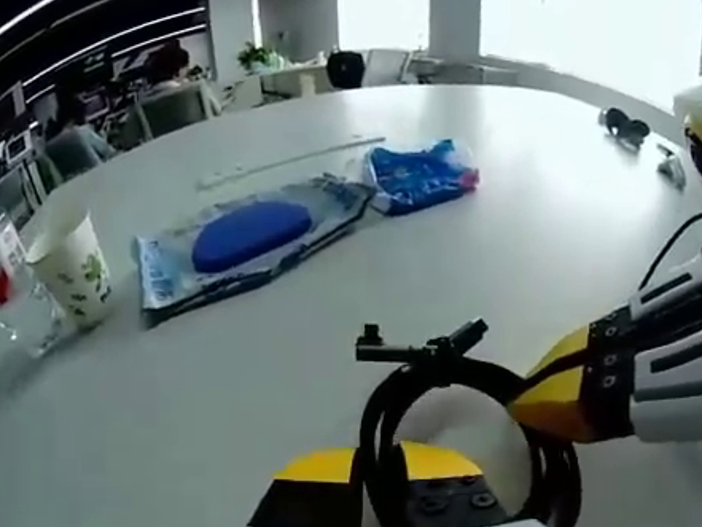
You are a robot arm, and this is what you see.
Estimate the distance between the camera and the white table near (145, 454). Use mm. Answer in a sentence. The camera depth at the white table near (145, 454) is 137 millimeters.
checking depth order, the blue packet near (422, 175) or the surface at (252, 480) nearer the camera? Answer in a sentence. Checking the blue packet near (422, 175) against the surface at (252, 480), the one with less depth is the surface at (252, 480).
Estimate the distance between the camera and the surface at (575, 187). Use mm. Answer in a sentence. From the lens, the surface at (575, 187) is about 377 millimeters away.
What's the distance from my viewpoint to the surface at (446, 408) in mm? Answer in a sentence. Seen from the camera, the surface at (446, 408) lies at a depth of 155 millimeters.
